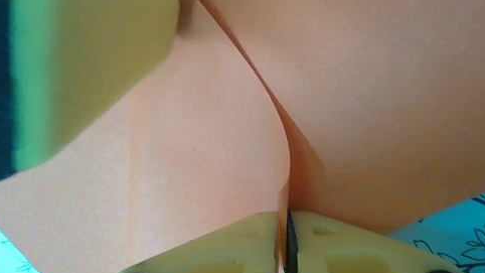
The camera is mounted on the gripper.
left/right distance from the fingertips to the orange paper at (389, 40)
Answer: 0.8 in right
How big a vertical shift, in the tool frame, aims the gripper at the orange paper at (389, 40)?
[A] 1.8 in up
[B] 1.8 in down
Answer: [A] 1.8 in up
